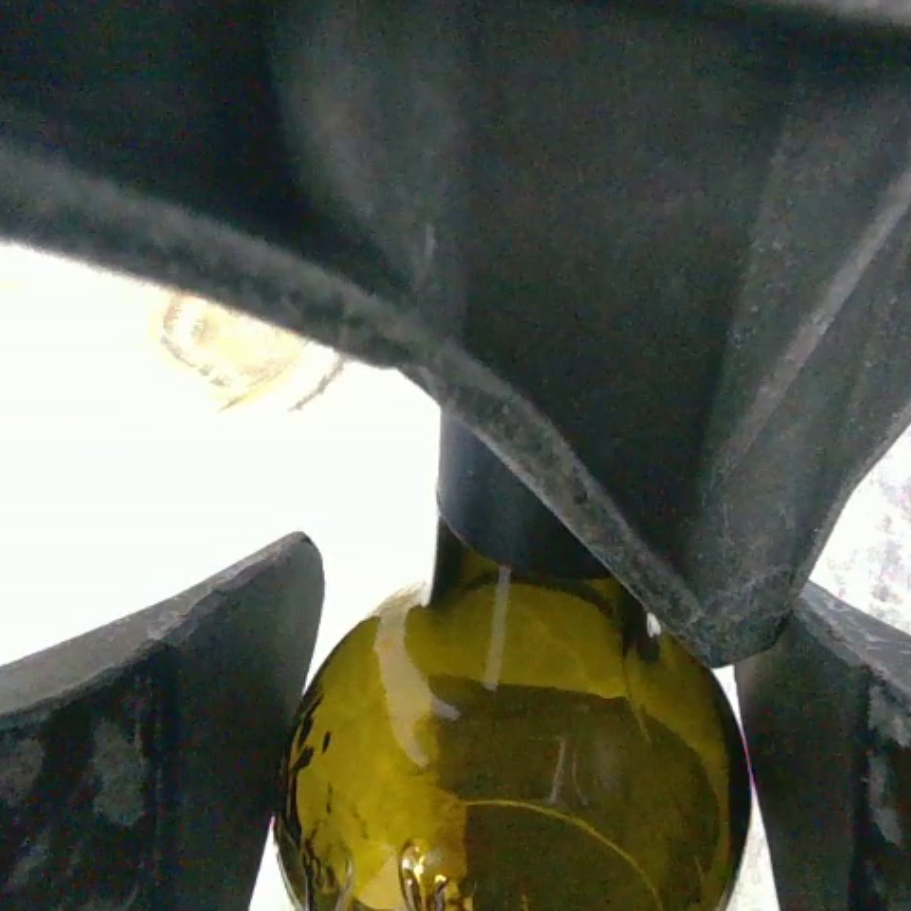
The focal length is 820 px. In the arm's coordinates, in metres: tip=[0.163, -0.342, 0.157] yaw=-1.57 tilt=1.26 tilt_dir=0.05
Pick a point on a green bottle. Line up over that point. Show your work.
Green bottle: pixel (515, 767)
Going straight down, the gripper lands at: (611, 661)
Gap right in the image: about 0.009 m (measured in the arm's xy plane; from this camera angle, the point appears left of the landing spot)
Gap up in the image: about -0.036 m
Image right, in the arm's axes = (cos(yaw), sin(yaw)) = (cos(-1.57), sin(-1.57)) = (0.001, -1.000)
Image up, in the arm's axes = (-sin(yaw), cos(yaw)) = (1.000, 0.001)
Move = gap right * image right + gap up * image up = 0.009 * (0.001, -1.000) + (-0.036) * (1.000, 0.001) = (-0.036, -0.009) m
Target = tip + move = (0.163, -0.342) + (-0.036, -0.009) = (0.127, -0.351) m
Distance to move = sqrt((-0.036)^2 + (-0.009)^2) = 0.037 m
Lined up to begin with (within 0.02 m)? 0.037 >= 0.02, so no
